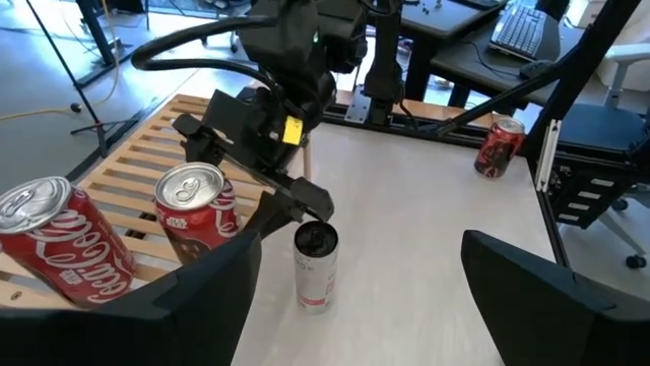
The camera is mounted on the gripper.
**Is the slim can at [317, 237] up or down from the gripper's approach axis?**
Down.

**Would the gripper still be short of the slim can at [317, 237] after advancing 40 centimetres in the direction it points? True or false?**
False.

